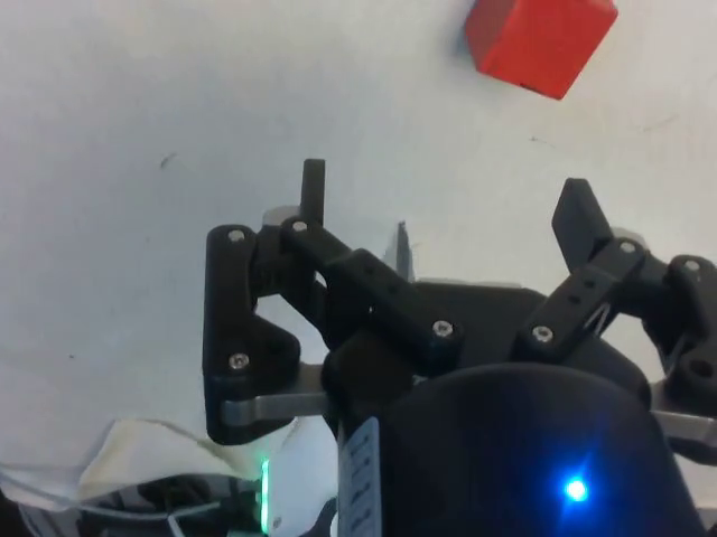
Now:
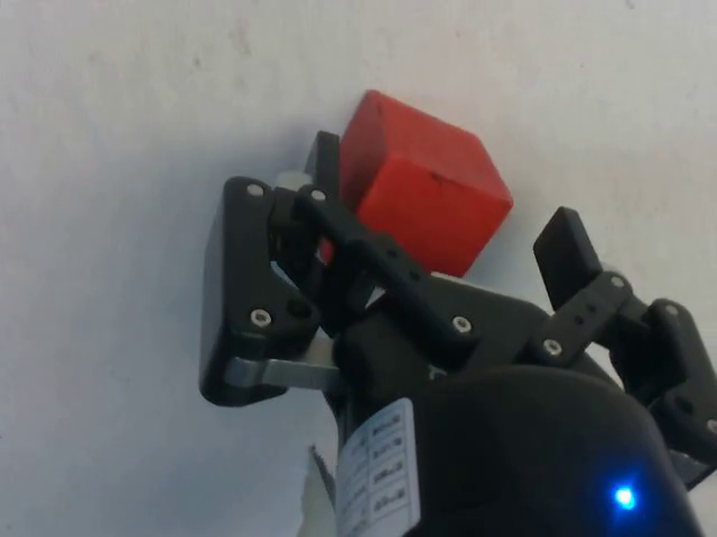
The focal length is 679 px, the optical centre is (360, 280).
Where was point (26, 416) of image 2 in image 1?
[206, 137]
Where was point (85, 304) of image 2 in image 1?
[288, 48]
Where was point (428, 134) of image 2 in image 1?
out of view
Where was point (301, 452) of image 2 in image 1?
[392, 226]
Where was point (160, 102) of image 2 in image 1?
out of view
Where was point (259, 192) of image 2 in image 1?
moved
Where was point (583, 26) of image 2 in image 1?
out of view
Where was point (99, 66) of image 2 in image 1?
out of view
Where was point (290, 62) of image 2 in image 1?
out of view
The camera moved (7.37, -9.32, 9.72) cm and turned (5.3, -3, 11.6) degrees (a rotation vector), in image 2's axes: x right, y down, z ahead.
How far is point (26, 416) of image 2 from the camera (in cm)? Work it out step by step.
In image 1: (206, 137)
Lens distortion: small
With the camera's turn undone = (206, 137) rotated by (-5.3, 3, -11.6) degrees = (226, 232)
Parallax in x = 226 − 26 = 200 px
Pixels from centre = 226 − 360 = -134 px
Depth = (focal length × move right − pixels from centre × move ahead) / parallax = (679 × 7.37 − (-134) × 9.72) / 200 = (5004.23 − (-1302.48)) / 200 = 6306.71 / 200 = 31.5 cm
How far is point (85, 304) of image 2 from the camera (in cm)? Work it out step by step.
In image 1: (288, 48)
Lens distortion: small
With the camera's turn undone = (288, 48) rotated by (-5.3, 3, -11.6) degrees = (287, 132)
Parallax in x = 287 − 85 = 202 px
Pixels from centre = 287 − 360 = -73 px
Depth = (focal length × move right − pixels from centre × move ahead) / parallax = (679 × 7.37 − (-73) × 9.72) / 202 = (5004.23 − (-709.56)) / 202 = 5713.79 / 202 = 28.3 cm
